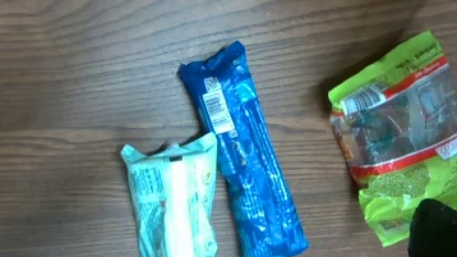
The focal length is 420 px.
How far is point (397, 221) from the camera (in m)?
0.374
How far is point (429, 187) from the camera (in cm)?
38.1
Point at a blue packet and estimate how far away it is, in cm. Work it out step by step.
Location: (218, 82)
Endpoints: (218, 168), (273, 149)
Size in pixels = √((273 − 218)² + (168 − 149)²) = 58 px
Physical size ≈ 4.9 cm
Depth = focal length × physical size / size in pixels = 420 × 4.9 / 58 = 35.5 cm
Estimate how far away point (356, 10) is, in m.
0.411
